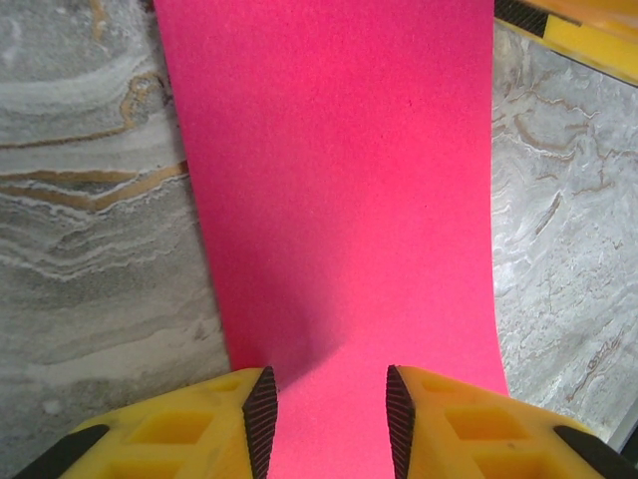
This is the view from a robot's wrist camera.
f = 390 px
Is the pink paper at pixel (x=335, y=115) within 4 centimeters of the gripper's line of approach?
No
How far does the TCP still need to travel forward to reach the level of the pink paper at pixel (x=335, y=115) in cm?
Roughly 2.8 centimeters
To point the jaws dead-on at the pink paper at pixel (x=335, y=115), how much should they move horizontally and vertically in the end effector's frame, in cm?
Right 0.1 centimeters and up 5.8 centimeters
